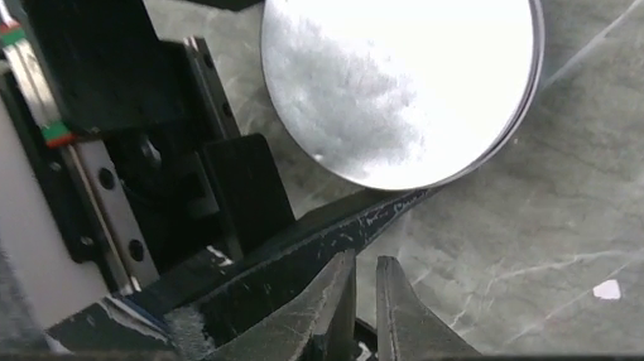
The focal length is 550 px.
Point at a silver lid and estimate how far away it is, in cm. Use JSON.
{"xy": [403, 17], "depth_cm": 14.8}
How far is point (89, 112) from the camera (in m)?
0.134
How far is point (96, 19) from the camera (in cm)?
14.4
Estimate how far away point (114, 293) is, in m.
0.144
